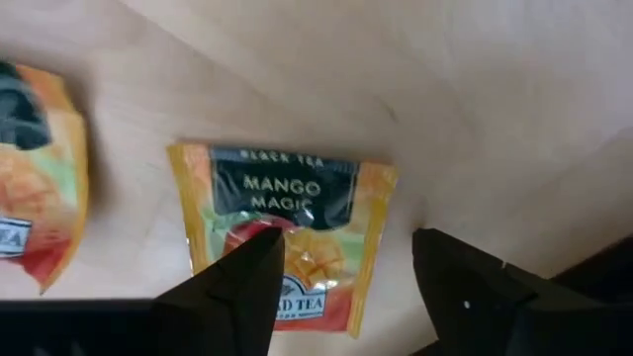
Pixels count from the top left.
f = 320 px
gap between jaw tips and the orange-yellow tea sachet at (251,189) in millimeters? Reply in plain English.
Around 37 millimeters, I'd say.
